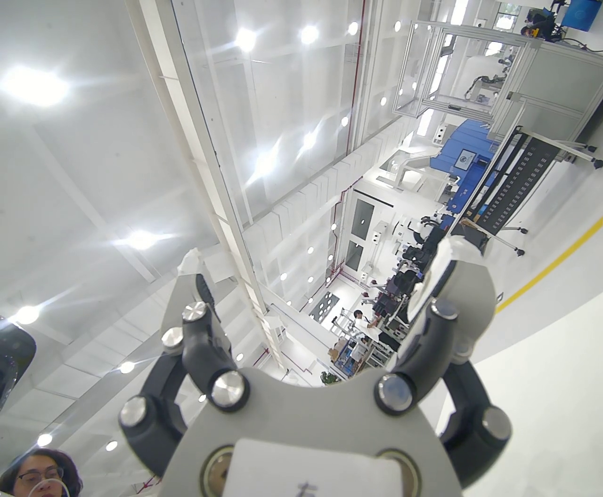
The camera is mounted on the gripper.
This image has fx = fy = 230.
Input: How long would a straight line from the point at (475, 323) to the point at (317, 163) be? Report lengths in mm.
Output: 5084mm
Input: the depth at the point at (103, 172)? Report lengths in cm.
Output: 225.2cm
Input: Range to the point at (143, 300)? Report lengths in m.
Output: 2.959m
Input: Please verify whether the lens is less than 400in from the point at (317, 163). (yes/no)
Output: yes
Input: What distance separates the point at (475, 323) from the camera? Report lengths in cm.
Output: 9.0cm
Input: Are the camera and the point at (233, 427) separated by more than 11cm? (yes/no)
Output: no
